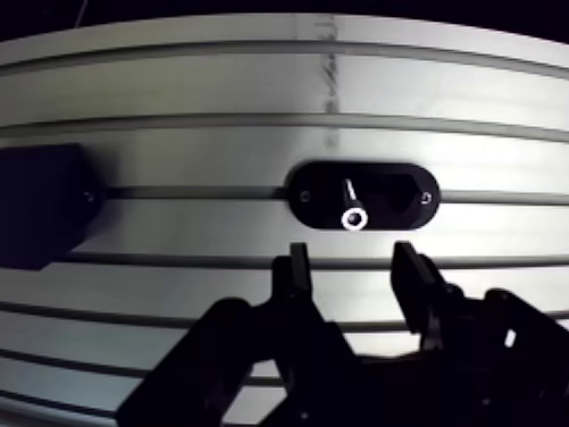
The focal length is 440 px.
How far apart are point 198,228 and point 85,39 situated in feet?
0.536

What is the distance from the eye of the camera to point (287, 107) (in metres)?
0.285

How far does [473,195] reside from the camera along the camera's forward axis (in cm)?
30.0

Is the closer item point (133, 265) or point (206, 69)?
point (206, 69)

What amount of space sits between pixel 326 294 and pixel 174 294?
11.2 centimetres

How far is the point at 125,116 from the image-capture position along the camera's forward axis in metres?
0.287

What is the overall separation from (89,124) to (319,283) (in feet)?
0.673

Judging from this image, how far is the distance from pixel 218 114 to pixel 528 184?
0.234 m

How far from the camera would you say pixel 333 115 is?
0.290 meters

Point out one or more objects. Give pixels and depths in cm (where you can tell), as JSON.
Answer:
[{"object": "dark angled block", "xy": [16, 204], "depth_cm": 22.8}, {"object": "slotted table", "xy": [249, 244], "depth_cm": 30.5}, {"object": "black oval holder", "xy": [364, 197]}]

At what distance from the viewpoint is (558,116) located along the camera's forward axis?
281mm

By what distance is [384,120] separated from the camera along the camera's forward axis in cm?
29.1

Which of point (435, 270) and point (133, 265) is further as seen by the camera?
point (133, 265)

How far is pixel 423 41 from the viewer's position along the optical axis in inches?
10.80

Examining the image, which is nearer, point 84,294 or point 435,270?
point 435,270

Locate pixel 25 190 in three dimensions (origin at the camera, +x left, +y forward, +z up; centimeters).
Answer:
(15.4, 22.7, 1.4)

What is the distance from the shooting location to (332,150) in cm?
29.1

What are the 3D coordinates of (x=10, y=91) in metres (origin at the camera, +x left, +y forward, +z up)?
(0.213, 0.283, 0.096)
